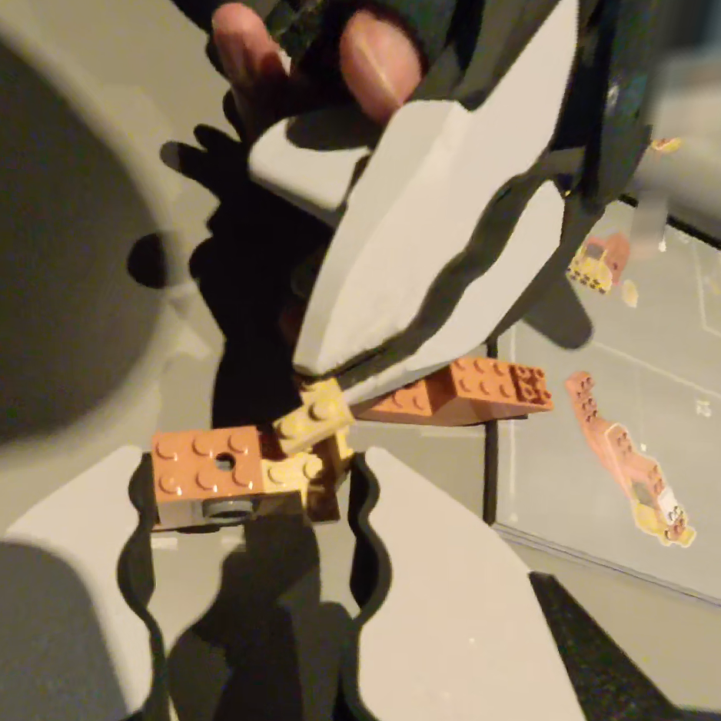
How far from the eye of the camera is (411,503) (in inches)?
4.26

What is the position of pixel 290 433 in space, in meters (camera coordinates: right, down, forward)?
(-0.015, 0.017, 0.131)

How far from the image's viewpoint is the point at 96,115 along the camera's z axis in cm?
21.9

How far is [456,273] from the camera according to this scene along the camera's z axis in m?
0.157

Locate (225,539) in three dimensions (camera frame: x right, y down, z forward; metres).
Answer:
(-0.036, 0.049, 0.156)

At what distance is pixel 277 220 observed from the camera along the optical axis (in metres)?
0.231

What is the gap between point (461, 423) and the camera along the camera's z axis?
0.705 feet

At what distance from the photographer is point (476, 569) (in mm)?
93

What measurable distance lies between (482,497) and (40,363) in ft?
0.464

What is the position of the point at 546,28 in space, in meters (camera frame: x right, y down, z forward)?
(0.034, -0.061, 0.149)

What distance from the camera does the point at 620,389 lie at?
26.0 centimetres

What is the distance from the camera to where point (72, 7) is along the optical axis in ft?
0.795

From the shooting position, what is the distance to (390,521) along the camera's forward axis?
4.02 inches
